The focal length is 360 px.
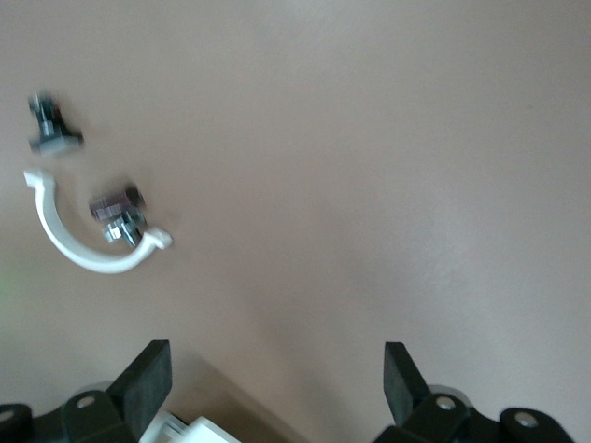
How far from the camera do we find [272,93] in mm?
412

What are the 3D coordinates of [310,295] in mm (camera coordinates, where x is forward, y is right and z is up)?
(496, 21, -101)

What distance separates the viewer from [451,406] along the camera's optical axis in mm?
101

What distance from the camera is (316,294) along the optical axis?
494 millimetres

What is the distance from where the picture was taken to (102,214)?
1.534 ft

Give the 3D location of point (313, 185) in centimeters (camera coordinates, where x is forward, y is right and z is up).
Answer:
(44.2, 2.2, 4.4)

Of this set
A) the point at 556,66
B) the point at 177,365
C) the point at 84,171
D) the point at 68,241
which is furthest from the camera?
the point at 177,365

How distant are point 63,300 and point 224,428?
1.093ft

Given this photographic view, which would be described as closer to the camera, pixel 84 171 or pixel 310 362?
pixel 84 171

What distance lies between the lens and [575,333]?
463mm

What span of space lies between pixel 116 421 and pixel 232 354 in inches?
19.10

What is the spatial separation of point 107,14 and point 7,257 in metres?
0.386

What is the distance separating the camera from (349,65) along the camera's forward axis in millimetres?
391

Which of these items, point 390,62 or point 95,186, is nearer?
point 390,62

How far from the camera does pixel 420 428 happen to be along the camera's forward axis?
0.091 meters

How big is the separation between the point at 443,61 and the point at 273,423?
22.73 inches

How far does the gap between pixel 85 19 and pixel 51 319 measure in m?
0.442

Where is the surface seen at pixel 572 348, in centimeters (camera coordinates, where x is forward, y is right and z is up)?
(47.1, 36.9, -16.9)

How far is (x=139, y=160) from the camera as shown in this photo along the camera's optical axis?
461 millimetres

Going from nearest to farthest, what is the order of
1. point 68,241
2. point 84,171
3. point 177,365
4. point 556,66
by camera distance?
point 556,66 → point 84,171 → point 68,241 → point 177,365

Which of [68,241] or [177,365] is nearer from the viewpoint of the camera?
[68,241]

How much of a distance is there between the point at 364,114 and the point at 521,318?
336mm

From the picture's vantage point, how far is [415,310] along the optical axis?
0.483 m
